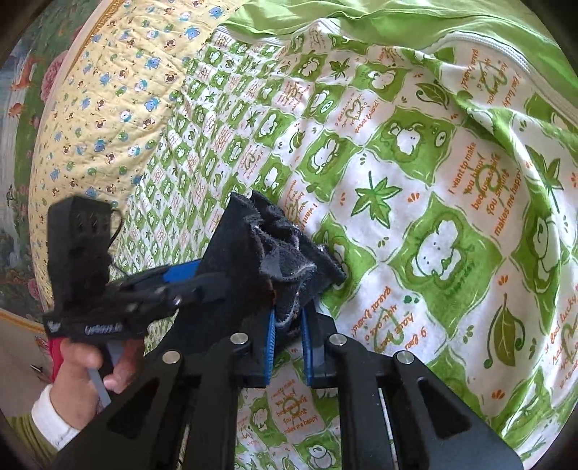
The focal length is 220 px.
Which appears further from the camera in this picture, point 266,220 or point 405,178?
point 266,220

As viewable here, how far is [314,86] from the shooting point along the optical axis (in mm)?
170

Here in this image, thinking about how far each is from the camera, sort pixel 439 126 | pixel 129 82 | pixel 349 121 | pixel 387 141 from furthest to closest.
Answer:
1. pixel 129 82
2. pixel 349 121
3. pixel 387 141
4. pixel 439 126

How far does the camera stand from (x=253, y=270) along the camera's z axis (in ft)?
0.435

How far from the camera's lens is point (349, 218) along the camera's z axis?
0.379ft

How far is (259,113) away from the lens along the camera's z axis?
8.71 inches

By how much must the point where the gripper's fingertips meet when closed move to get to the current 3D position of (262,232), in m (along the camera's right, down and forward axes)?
(-0.015, -0.040, 0.001)

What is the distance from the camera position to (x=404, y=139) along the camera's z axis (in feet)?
0.327

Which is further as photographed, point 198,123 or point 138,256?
point 138,256

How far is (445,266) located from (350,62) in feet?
0.571

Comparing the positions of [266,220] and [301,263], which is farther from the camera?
[266,220]

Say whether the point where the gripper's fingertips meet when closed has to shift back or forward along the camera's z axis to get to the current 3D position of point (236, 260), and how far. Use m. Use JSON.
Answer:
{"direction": "forward", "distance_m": 0.020}

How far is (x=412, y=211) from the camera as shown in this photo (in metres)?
0.091

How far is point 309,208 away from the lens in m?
0.139

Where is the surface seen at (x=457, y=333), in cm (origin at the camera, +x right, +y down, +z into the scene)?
(7.0, 3.9, 6.4)

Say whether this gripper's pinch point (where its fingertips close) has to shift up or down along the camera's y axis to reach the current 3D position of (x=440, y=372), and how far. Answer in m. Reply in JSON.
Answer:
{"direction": "down", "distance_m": 0.020}

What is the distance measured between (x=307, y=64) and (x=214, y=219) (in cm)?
20.3

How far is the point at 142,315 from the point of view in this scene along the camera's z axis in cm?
10.5

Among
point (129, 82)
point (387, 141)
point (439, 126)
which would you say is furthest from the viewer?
point (129, 82)

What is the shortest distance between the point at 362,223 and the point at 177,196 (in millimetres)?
373

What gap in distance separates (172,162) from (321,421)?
1.531ft

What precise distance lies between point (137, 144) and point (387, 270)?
1.862ft

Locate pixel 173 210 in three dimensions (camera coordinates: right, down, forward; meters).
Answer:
(-0.215, -0.053, 0.385)

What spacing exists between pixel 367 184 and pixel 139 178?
22.16 inches

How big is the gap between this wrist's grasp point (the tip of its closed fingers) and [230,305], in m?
0.049

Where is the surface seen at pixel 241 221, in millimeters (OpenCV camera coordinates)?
(-33, -12, 157)

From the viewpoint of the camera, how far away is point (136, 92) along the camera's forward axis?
13.34 inches
